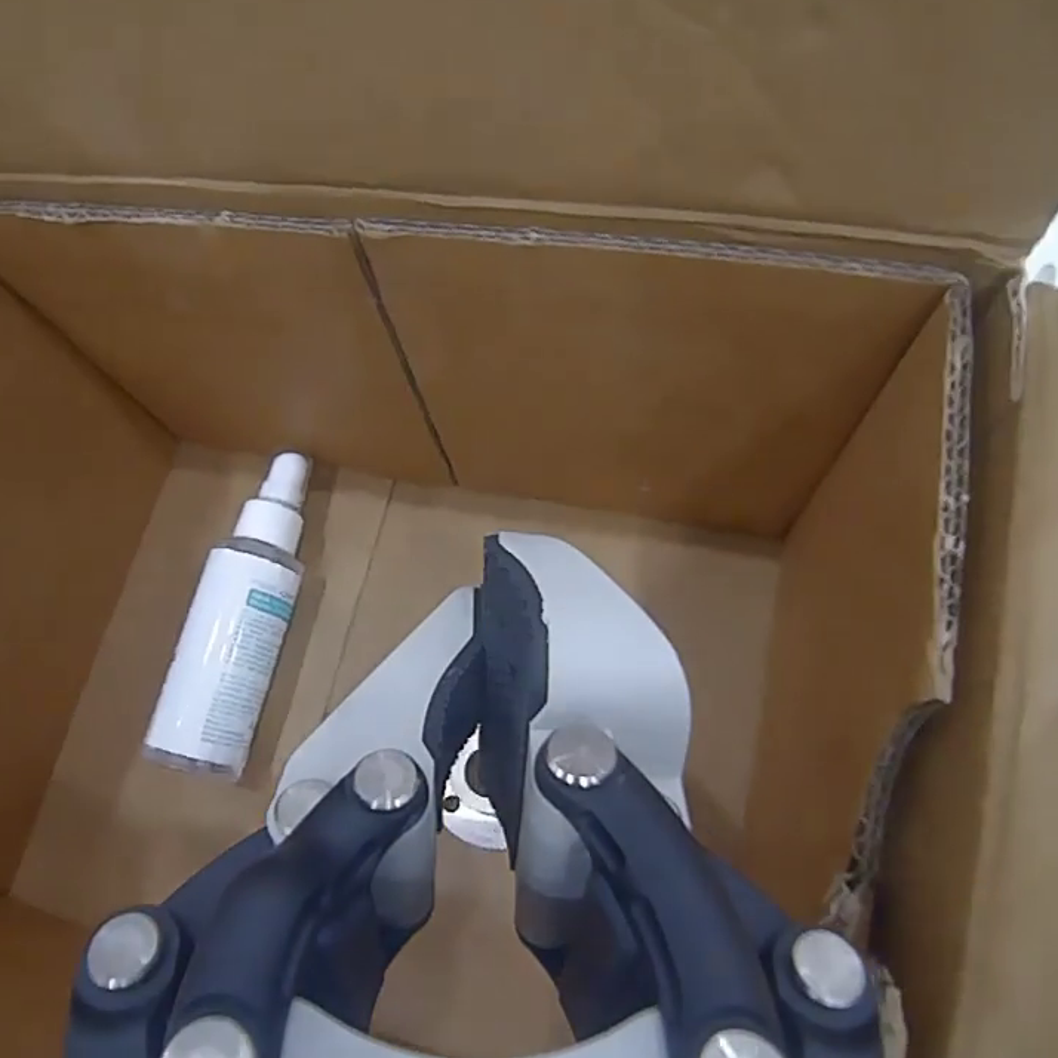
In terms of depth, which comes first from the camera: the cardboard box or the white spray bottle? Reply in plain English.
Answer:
The cardboard box is nearer the lens.
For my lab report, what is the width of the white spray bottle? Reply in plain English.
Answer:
1.5 inches or so.
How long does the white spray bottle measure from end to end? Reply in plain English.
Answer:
Maybe 5.4 inches.
